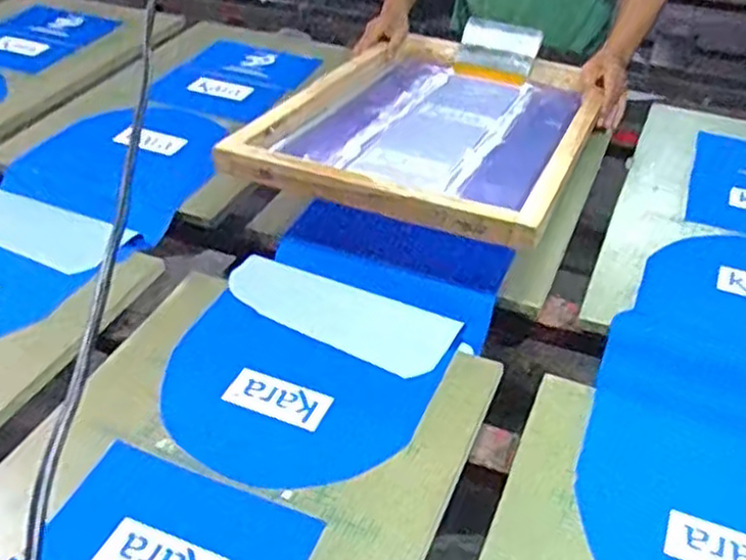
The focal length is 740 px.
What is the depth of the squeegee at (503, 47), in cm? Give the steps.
Opposite edges: (460, 41), (536, 57)
True span ≈ 15.1 cm
Span in pixels = √((536 - 460)² + (57 - 41)²) = 78 px
Depth = focal length · true span / span in pixels = 740 · 15.1 / 78 = 143.3 cm
